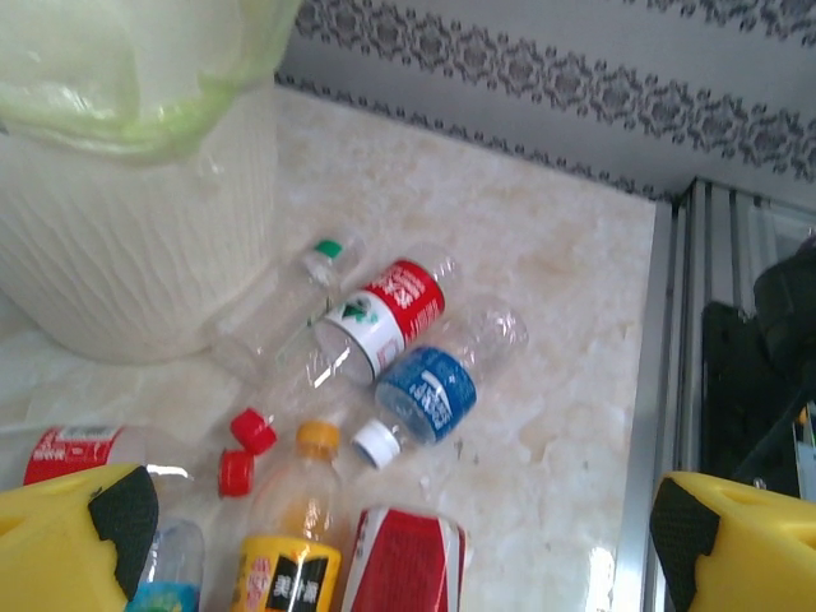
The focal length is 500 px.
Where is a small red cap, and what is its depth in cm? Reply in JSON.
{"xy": [250, 430], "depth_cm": 33.9}
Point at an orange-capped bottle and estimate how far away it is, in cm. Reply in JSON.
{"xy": [298, 519], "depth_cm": 29.7}
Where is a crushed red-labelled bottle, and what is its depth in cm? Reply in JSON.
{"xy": [41, 453], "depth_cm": 29.7}
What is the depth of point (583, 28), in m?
0.553
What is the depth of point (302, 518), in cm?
29.8
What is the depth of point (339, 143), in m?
0.610
